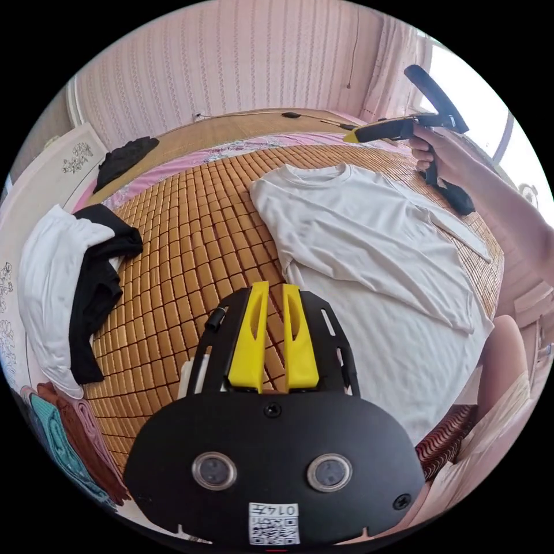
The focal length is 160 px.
In camera coordinates, the spot at pixel (398, 359) has a depth of 21.3 centimetres.
From the spot at pixel (230, 191) to the spot at pixel (398, 359) it is 51.8 centimetres.
The 3D distance between the spot at pixel (388, 165) and the spot at pixel (375, 391) comes to 84.2 centimetres.
